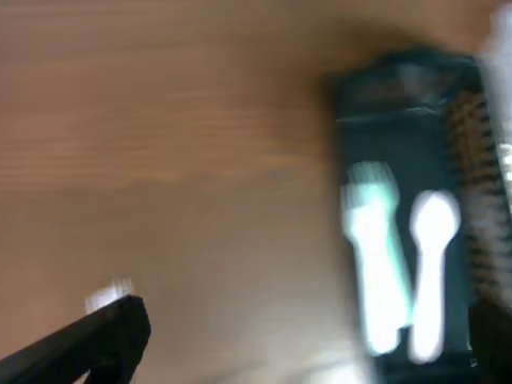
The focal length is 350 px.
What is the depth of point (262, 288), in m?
0.34
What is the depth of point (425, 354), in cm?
32.9
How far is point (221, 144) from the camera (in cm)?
36.0
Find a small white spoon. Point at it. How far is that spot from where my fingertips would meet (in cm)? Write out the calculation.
Where the fingertips would meet: at (300, 315), depth ≈ 9.5 cm
Small white spoon: at (435, 217), depth ≈ 34.1 cm
Forward = object depth − fingertip depth = 34.1 − 9.5 = 24.6 cm
Right of the fingertips ≈ 13.1 cm
Down from the fingertips ≈ -1.0 cm
Straight-line distance = √(forward² + right² + down²) = √(24.6² + 13.1² + (-1.0)²) = 27.9 cm
